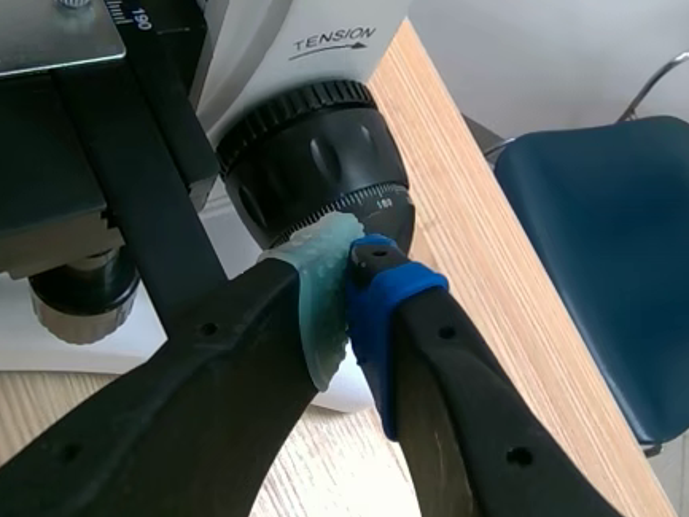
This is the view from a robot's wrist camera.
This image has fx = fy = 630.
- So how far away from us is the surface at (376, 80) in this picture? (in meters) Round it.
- 0.39 meters
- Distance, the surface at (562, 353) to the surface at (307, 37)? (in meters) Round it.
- 0.27 meters
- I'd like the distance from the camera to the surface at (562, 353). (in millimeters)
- 369 millimeters
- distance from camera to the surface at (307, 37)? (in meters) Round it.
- 0.16 meters
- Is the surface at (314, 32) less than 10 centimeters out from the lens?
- No
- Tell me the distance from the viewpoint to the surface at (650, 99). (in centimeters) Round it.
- 102 centimeters
